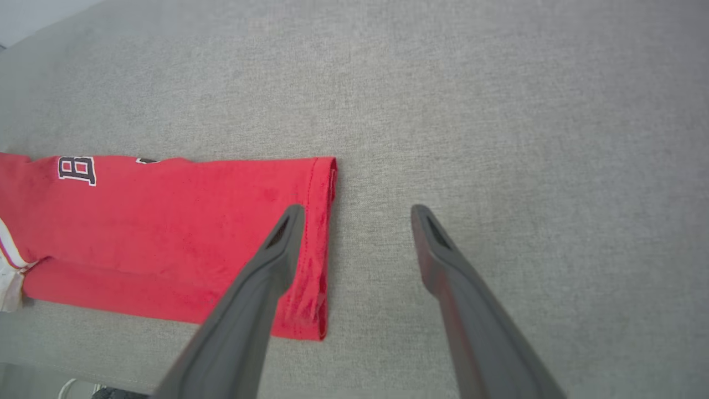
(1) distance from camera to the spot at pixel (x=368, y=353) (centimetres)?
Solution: 17 centimetres.
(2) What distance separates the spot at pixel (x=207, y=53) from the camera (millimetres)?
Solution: 261 millimetres.
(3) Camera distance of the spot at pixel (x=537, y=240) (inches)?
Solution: 6 inches.
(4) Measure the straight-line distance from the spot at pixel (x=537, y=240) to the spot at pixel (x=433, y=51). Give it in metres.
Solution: 0.15 metres.
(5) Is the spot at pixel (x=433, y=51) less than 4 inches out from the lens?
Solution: No.
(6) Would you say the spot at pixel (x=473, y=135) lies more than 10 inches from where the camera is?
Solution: No.
